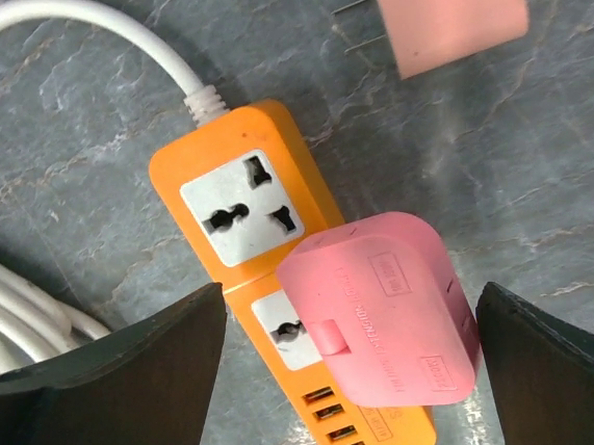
**Viewing this photo on a small screen that starts at the top and scrolls down, which of the pink plug or the orange power strip comes into view last?**
the pink plug

**If this shot were printed on clear film and looked at from the back, would the pink plug appear on the left or right of the orange power strip?**
left

**A crop window is centered on the orange power strip. To re-center it on the pink plug, which way should it slide, right or left?**
right

